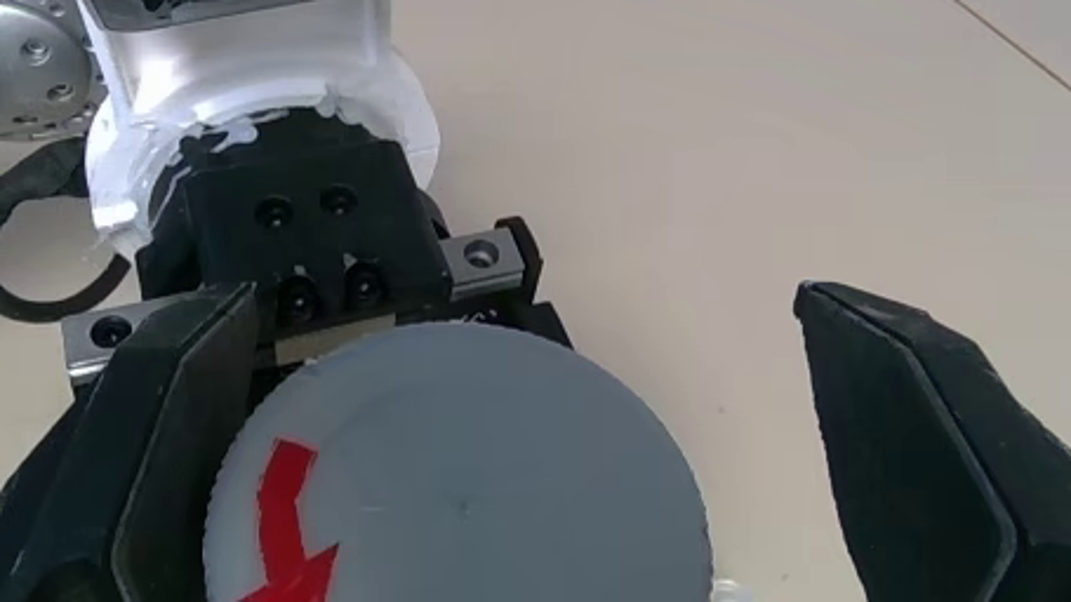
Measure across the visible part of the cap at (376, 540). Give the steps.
True size ≈ 5.1 cm
Opposite edges: (206, 577), (692, 473)
Size in pixels = √((692 - 206)² + (577 - 473)²) = 497 px
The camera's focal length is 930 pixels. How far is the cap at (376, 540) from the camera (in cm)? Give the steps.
Distance from the camera = focal length × true size / size in pixels = 930 × 5.1 / 497 = 9.5 cm
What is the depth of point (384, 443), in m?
0.10
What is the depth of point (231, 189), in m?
0.15
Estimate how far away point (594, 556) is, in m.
0.09
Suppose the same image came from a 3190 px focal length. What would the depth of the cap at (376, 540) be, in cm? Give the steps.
Distance from the camera = focal length × true size / size in pixels = 3190 × 5.1 / 497 = 32.7 cm
